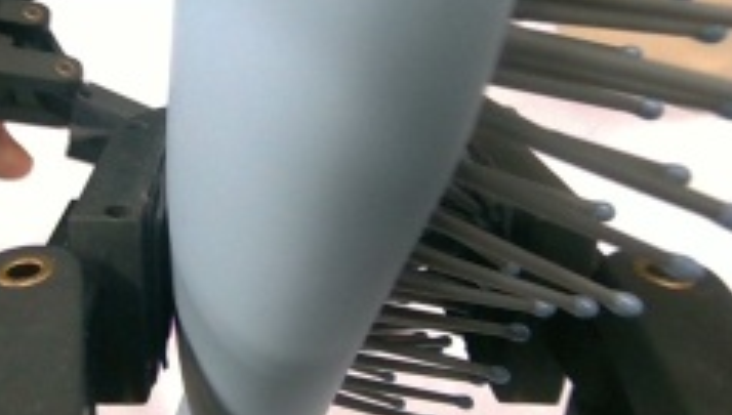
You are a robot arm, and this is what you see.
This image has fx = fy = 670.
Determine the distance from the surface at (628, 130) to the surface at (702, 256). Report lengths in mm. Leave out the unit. 62
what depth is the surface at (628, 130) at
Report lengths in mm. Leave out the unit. 289
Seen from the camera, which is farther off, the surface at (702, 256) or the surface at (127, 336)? surface at (702, 256)
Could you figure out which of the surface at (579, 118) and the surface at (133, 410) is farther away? surface at (579, 118)
